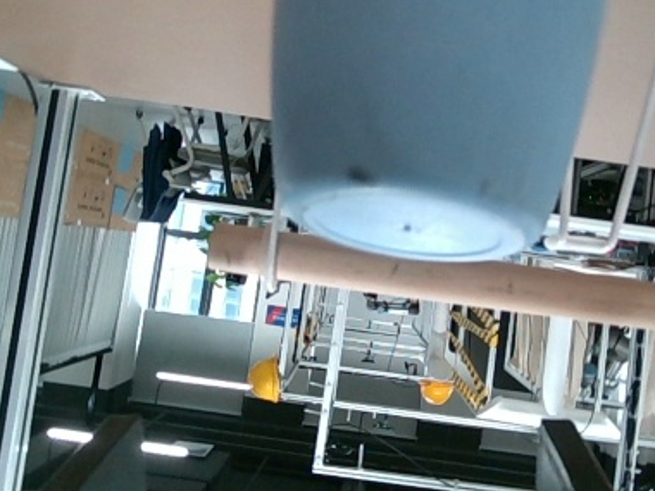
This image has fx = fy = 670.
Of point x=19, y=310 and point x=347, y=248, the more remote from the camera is point x=19, y=310.
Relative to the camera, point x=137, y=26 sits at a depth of 57 cm.
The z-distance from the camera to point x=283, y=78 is 12 cm.
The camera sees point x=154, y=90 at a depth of 82 cm.
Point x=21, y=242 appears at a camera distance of 88 cm.
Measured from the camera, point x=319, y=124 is 12 cm away.
